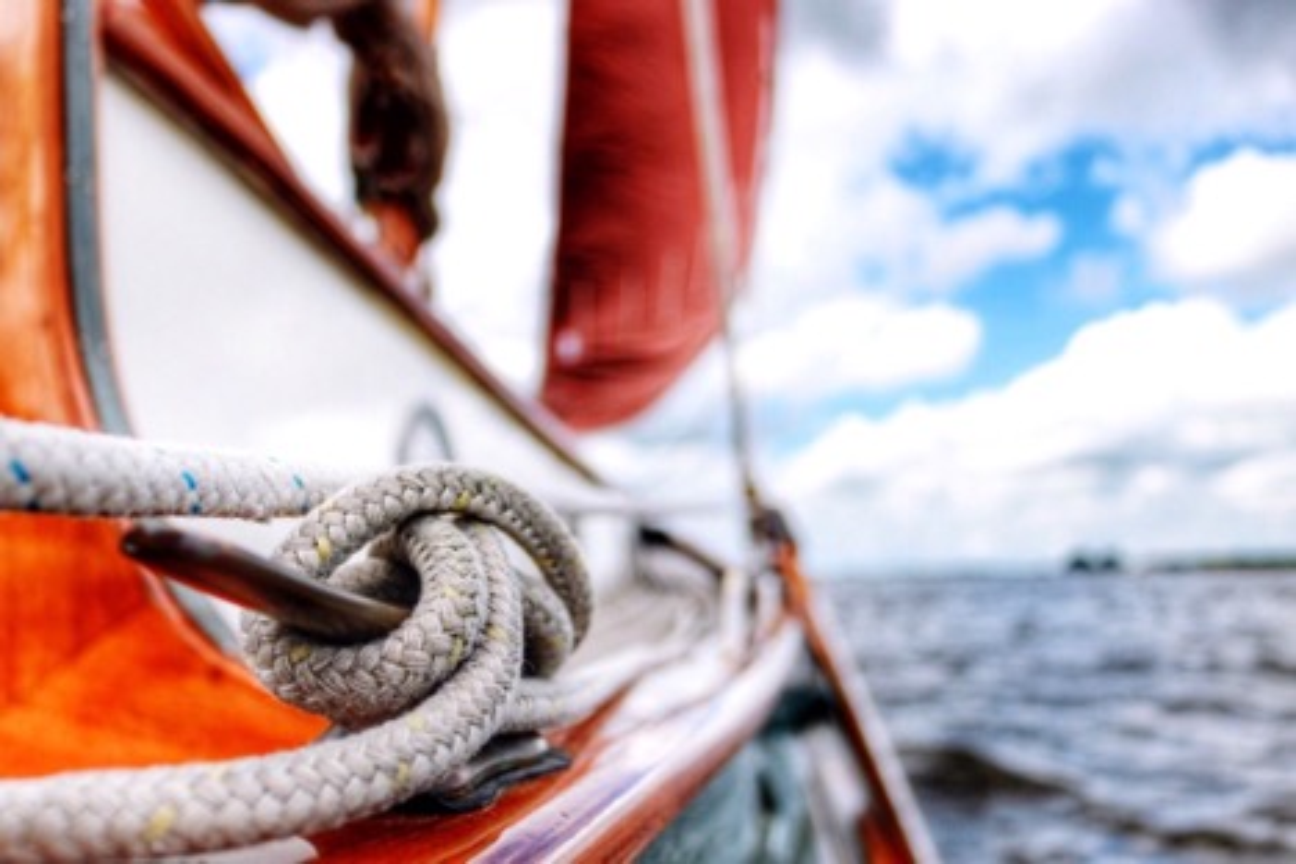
Find the distance between the rope knot and the camera.
1) 15.4 cm 2) 31.2 cm

2)

Work out how far pixel (361, 505) is from the camera's viewpoint.
1) 31.0 cm 2) 17.4 cm

1)

does pixel (486, 671) exceed 50 cm in distance from the camera
1) No 2) Yes

1)

Estimate the camera's range to pixel (430, 682).
1) 7.6 cm 2) 15.3 cm 3) 30.6 cm

3)

